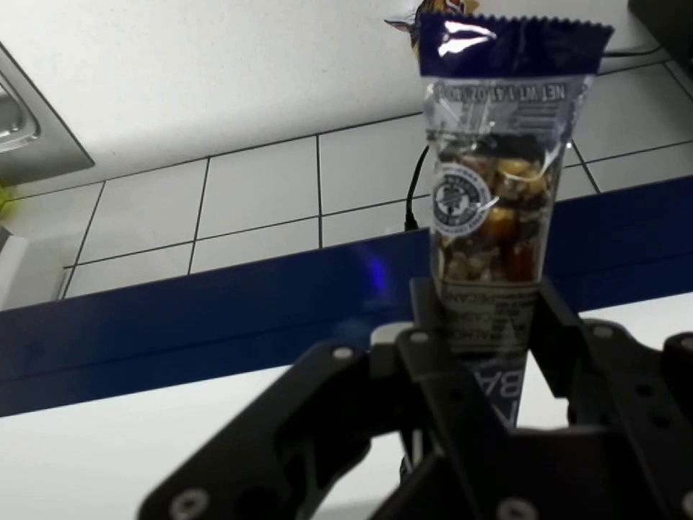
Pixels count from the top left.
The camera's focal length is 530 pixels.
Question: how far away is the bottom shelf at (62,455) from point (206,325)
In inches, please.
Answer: 4.8 inches.

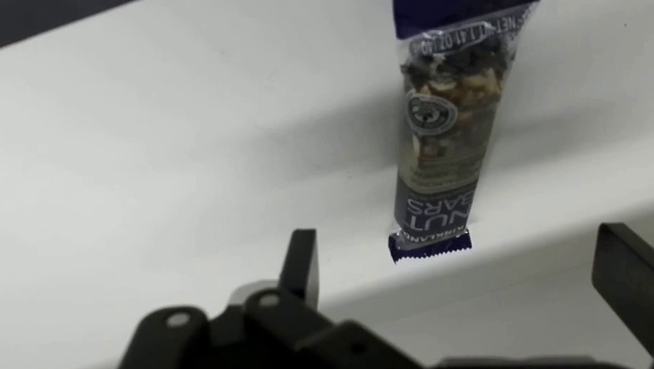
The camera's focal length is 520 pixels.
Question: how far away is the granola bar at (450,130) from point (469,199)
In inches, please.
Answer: 2.1 inches.

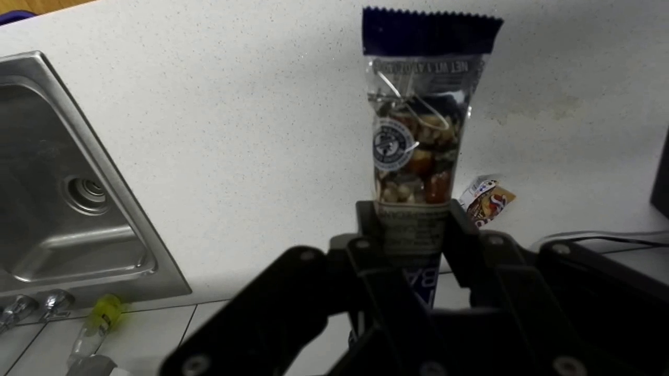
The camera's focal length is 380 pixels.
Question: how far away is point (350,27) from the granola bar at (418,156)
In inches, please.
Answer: 18.2 inches.

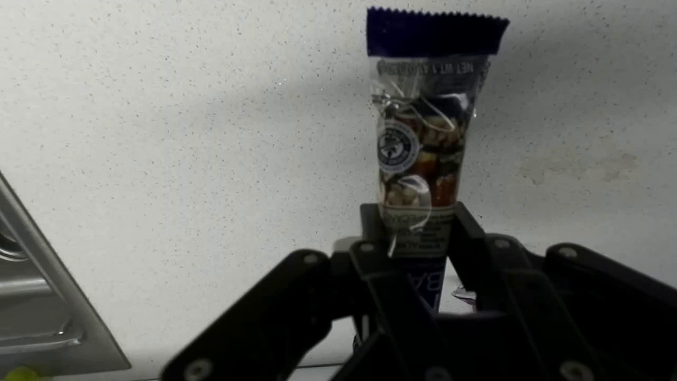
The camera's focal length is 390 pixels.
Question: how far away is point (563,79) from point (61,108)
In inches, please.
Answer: 22.2 inches.

